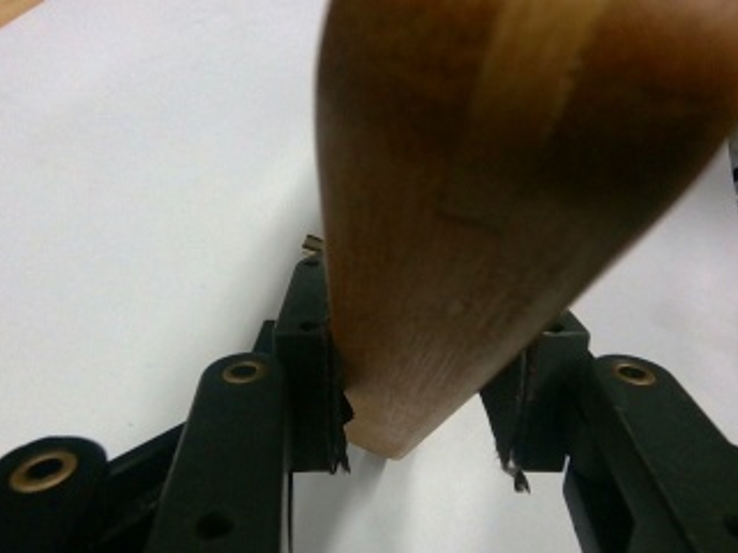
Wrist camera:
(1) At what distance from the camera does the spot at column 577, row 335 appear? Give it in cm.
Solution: 7.8
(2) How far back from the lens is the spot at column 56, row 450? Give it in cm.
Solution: 6.0
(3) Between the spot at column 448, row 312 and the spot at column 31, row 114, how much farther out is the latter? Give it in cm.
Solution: 24.1
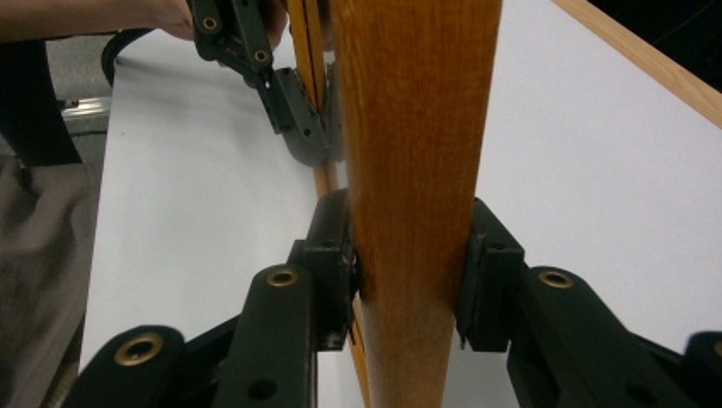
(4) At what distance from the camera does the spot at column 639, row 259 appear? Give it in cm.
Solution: 23.9
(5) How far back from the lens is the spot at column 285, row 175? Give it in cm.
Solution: 26.9
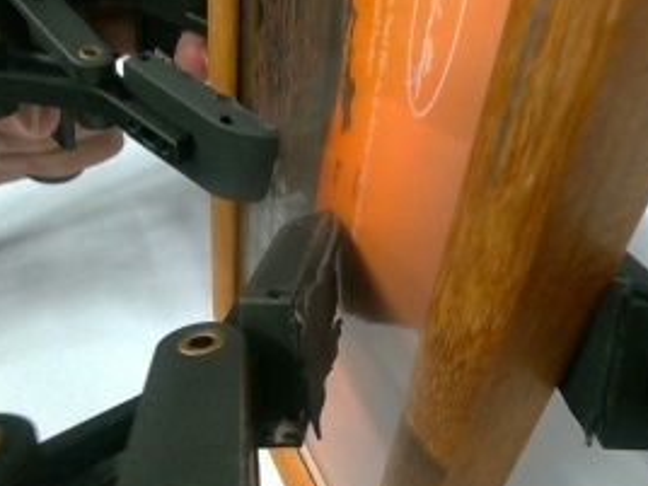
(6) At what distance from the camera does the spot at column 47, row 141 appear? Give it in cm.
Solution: 21.3
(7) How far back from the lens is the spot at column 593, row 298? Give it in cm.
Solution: 6.8
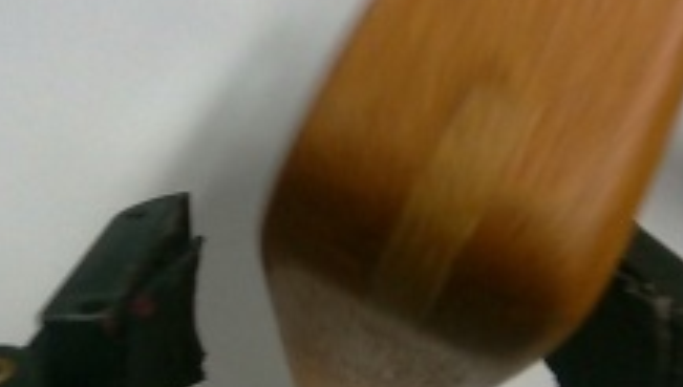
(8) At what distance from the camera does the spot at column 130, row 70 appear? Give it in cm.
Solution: 28.0
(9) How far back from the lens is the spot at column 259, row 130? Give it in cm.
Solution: 27.5
